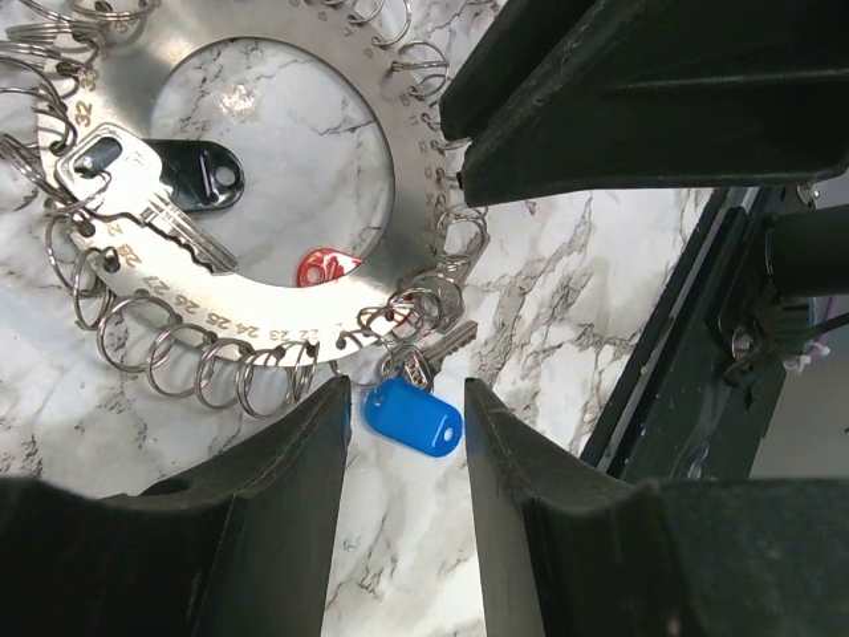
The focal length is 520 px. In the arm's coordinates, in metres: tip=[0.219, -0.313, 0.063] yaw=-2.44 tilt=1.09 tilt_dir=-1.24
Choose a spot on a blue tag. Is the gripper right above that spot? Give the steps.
Blue tag: at (402, 412)
Going straight down, the gripper lands at: (333, 388)
Error right in the image ~ 0.027 m
Error up in the image ~ -0.008 m
Image right, in the arm's axes = (cos(yaw), sin(yaw)) = (cos(-2.44), sin(-2.44)) = (-0.764, -0.645)
Image up, in the arm's axes = (-sin(yaw), cos(yaw)) = (0.645, -0.764)
Move = error right * image right + error up * image up = 0.027 * (-0.764, -0.645) + (-0.008) * (0.645, -0.764) = (-0.026, -0.011) m
New position = tip + move = (0.219, -0.313) + (-0.026, -0.011) = (0.193, -0.324) m
Length of the move = sqrt((-0.026)**2 + (-0.011)**2) = 0.028 m
Lined up (within 0.02 m)? 0.028 >= 0.02, so no
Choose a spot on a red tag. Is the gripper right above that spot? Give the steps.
Red tag: at (325, 264)
Going straight down, the gripper lands at: (333, 388)
Error right in the image ~ -0.005 m
Error up in the image ~ 0.045 m
Image right, in the arm's axes = (cos(yaw), sin(yaw)) = (cos(-2.44), sin(-2.44)) = (-0.764, -0.645)
Image up, in the arm's axes = (-sin(yaw), cos(yaw)) = (0.645, -0.764)
Move = error right * image right + error up * image up = -0.005 * (-0.764, -0.645) + 0.045 * (0.645, -0.764) = (0.033, -0.031) m
New position = tip + move = (0.219, -0.313) + (0.033, -0.031) = (0.252, -0.344) m
Length of the move = sqrt(0.033**2 + (-0.031)**2) = 0.045 m
Lined up (within 0.02 m)? 0.045 >= 0.02, so no
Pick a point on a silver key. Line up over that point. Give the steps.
Silver key: at (137, 195)
Going straight down, the gripper lands at: (333, 388)
Error right in the image ~ -0.067 m
Error up in the image ~ 0.059 m
Image right, in the arm's axes = (cos(yaw), sin(yaw)) = (cos(-2.44), sin(-2.44)) = (-0.764, -0.645)
Image up, in the arm's axes = (-sin(yaw), cos(yaw)) = (0.645, -0.764)
Move = error right * image right + error up * image up = -0.067 * (-0.764, -0.645) + 0.059 * (0.645, -0.764) = (0.089, -0.002) m
New position = tip + move = (0.219, -0.313) + (0.089, -0.002) = (0.308, -0.315) m
Length of the move = sqrt(0.089**2 + (-0.002)**2) = 0.089 m
Lined up to begin with (within 0.02 m)? 0.089 >= 0.02, so no
